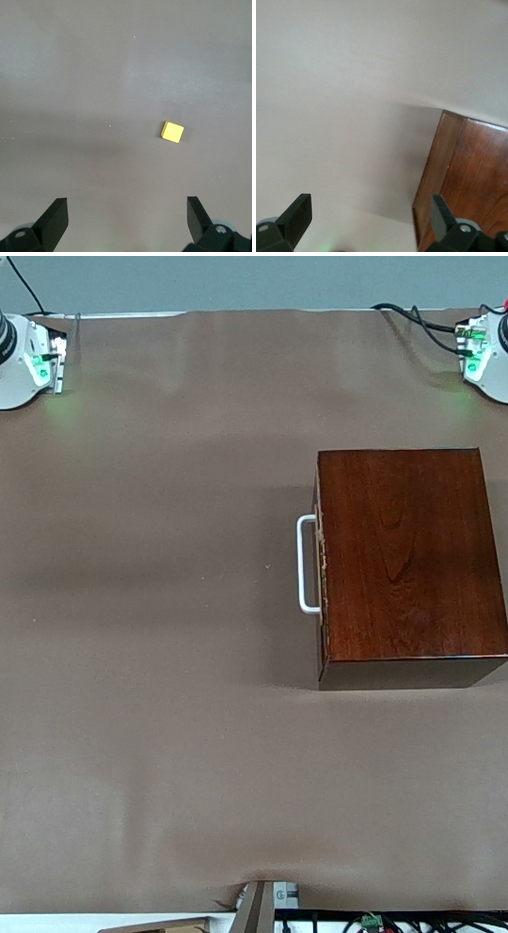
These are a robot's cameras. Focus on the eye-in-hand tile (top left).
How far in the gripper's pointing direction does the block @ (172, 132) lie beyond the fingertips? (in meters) 0.431 meters
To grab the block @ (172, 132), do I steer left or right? right
